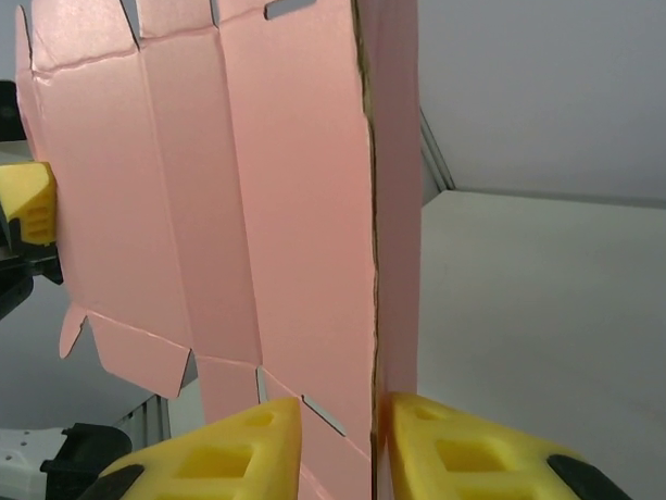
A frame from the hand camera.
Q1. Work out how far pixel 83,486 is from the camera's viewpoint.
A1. About 17.4 in

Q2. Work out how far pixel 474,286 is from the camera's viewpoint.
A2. About 23.1 in

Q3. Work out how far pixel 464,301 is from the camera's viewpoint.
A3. About 22.5 in

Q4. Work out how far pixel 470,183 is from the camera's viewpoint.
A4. About 34.1 in

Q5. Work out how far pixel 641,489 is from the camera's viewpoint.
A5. About 11.8 in

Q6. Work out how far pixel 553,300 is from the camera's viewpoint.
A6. About 19.3 in

